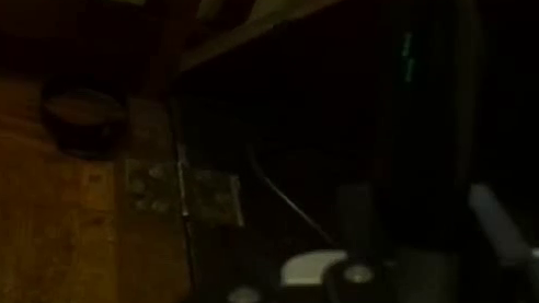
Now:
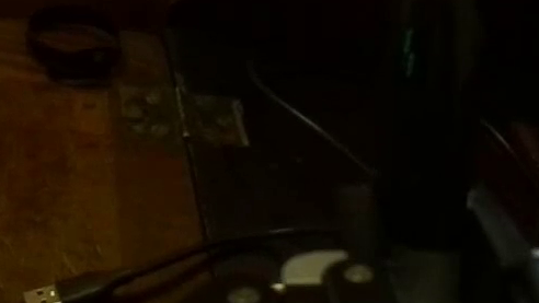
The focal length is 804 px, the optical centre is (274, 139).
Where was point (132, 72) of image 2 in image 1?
[137, 144]
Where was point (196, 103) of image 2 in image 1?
[196, 178]
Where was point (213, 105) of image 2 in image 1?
[211, 181]
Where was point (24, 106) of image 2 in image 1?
[34, 178]
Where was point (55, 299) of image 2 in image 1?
out of view
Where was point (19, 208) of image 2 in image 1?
[25, 287]
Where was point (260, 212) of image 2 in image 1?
hidden
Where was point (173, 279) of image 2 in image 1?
out of view
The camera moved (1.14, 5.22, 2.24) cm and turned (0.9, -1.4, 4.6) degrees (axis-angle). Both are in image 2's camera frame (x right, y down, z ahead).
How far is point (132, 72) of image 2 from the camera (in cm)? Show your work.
In image 1: (137, 144)
Lens distortion: small
With the camera's turn undone = (137, 144) rotated by (-0.9, 1.4, -4.6) degrees = (158, 167)
Shift in y = 167 - 72 = 95 px
Pixels from centre = 167 - 139 = 28 px
Depth = (focal length × move down - pixels from centre × move ahead) / shift = (804 × 5.22 - 28 × 2.24) / 95 = (4196.88 - 62.72) / 95 = 4134.16 / 95 = 43.5 cm
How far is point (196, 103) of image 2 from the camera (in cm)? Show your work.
In image 1: (196, 178)
Lens distortion: small
With the camera's turn undone = (196, 178) rotated by (-0.9, 1.4, -4.6) degrees = (220, 196)
Shift in y = 196 - 103 = 93 px
Pixels from centre = 196 - 139 = 57 px
Depth = (focal length × move down - pixels from centre × move ahead) / shift = (804 × 5.22 - 57 × 2.24) / 93 = (4196.88 - 127.68) / 93 = 4069.2 / 93 = 43.8 cm
